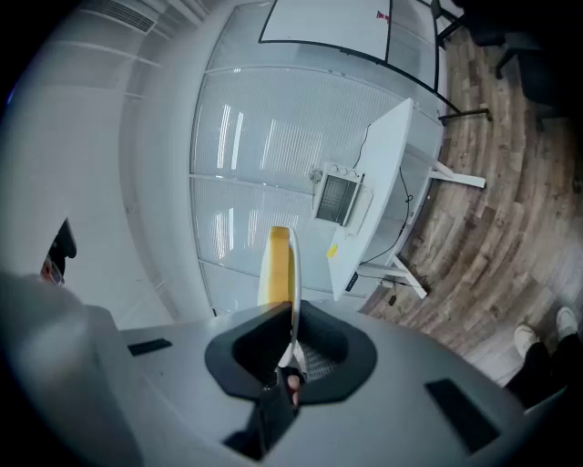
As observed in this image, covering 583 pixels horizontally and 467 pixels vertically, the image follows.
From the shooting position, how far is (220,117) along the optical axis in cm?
91.8

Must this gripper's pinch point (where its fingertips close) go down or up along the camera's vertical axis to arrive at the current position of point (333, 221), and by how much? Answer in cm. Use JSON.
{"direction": "up", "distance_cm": 13.0}

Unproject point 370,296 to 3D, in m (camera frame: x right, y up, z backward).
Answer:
(1.018, -0.868, -1.595)

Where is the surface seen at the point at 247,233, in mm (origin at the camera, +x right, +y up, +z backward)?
(-474, -24, -1364)

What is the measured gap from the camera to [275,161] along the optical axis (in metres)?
1.064

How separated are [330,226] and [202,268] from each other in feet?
5.612

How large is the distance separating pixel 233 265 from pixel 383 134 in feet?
6.004

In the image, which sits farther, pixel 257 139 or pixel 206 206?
pixel 206 206

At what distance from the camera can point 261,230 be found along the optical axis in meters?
1.330

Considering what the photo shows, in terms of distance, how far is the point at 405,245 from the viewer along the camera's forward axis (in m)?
1.236

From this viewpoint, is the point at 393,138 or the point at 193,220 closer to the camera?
the point at 393,138

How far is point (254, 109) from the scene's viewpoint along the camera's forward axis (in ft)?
2.918

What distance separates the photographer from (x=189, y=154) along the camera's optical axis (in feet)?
3.451

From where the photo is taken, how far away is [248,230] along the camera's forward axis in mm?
1345

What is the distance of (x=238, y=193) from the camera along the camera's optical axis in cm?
120.0

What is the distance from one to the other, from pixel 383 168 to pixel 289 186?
2.439 feet

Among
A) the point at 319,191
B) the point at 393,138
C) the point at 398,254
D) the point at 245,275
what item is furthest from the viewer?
the point at 245,275

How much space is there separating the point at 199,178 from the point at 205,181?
0.272 ft

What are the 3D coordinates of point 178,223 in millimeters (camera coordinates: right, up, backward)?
(-1398, 93, -1377)

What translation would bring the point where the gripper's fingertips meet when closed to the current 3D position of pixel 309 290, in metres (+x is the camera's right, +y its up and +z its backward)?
(0.198, -0.671, -1.504)

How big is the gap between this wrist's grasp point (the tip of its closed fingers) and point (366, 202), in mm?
738

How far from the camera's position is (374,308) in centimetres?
146.6

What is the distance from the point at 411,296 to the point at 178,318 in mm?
4061

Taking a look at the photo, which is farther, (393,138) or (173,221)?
(173,221)

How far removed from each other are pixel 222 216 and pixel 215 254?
1.696 ft

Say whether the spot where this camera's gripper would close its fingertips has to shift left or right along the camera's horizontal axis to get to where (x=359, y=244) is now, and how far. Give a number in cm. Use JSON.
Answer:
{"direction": "right", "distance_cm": 36.9}

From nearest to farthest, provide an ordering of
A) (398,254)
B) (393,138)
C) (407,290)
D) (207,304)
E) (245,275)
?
(393,138)
(407,290)
(398,254)
(245,275)
(207,304)
